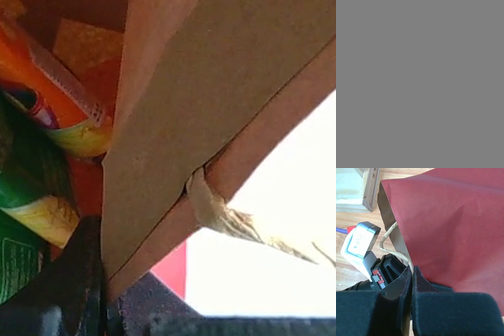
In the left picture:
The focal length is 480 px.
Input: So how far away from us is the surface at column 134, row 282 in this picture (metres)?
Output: Approx. 0.093 metres.
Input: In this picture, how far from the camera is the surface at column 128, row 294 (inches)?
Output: Approx. 3.5 inches.
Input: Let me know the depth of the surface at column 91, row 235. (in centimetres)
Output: Approx. 12.7 centimetres.
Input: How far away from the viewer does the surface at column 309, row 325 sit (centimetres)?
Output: Approx. 3.6 centimetres.
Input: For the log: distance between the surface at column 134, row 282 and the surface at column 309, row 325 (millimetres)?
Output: Approx. 60 millimetres.
